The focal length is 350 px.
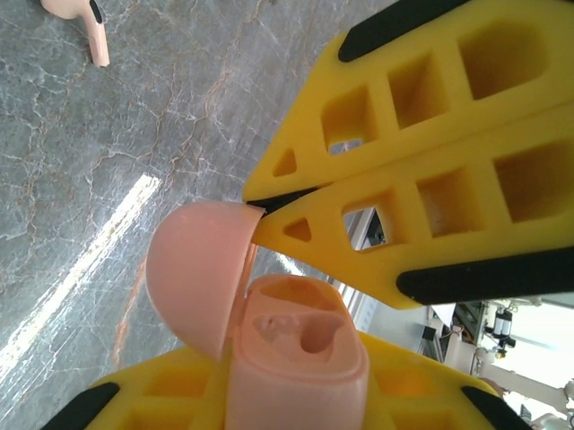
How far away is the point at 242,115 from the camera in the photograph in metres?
0.217

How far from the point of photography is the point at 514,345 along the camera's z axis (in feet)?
10.158

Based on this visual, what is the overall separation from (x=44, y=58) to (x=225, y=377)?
13.3 cm

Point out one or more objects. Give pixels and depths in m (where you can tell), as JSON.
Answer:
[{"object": "pale pink charging case", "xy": [300, 358]}, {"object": "pink earbud", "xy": [99, 41], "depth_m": 0.133}]

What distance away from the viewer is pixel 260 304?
66 millimetres

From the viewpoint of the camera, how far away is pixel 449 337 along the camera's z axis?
1.011m

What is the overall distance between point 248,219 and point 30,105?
0.370 ft

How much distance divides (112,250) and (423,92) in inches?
5.81

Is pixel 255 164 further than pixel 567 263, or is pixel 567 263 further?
pixel 255 164

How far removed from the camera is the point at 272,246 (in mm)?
72

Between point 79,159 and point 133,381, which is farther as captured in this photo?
point 79,159

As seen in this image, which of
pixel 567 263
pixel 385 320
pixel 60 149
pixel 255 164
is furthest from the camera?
pixel 385 320

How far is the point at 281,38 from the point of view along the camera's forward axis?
23.7cm

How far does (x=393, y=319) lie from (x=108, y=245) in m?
0.523

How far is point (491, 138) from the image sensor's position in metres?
0.052

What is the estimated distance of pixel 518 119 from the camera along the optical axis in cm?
5.0

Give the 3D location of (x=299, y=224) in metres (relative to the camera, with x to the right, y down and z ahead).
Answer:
(0.003, 0.002, 0.070)

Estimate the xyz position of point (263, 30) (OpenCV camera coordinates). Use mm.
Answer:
(-12, -117, 222)
